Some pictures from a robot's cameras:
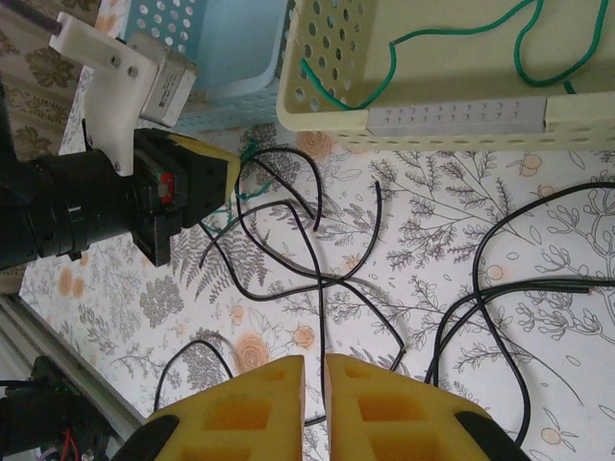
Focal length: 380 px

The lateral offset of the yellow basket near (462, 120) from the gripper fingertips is 6.7 centimeters to the right.
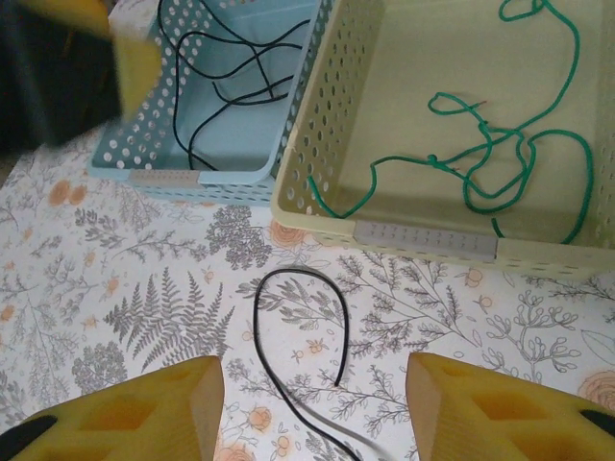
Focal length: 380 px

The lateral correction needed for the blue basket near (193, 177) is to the left.
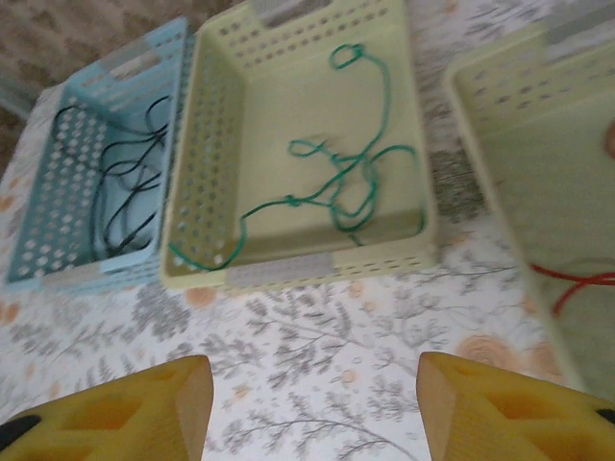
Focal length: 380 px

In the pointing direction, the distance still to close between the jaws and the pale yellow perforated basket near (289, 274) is 13.7 centimeters.
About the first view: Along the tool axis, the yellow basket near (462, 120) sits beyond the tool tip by 9.9 centimeters.
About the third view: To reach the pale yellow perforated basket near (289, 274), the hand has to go left.
